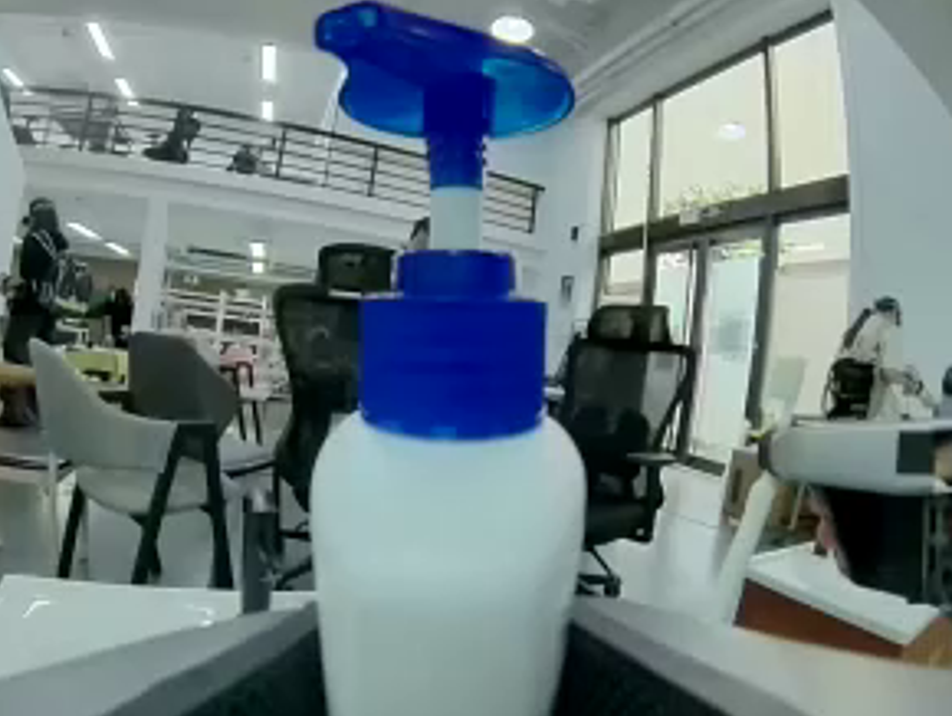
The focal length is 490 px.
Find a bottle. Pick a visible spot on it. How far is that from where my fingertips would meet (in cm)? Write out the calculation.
Where the fingertips would meet: at (465, 583), depth ≈ 11.0 cm
Bottle: at (448, 491), depth ≈ 6.3 cm
Forward = object depth - fingertip depth = 6.3 - 11.0 = -4.7 cm
Right of the fingertips ≈ -0.6 cm
Down from the fingertips ≈ -3.6 cm
Total distance = √(forward² + right² + down²) = √((-4.7)² + (-0.6)² + (-3.6)²) = 6.0 cm
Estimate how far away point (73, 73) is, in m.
5.273
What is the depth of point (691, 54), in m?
4.636
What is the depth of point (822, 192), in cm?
350.0
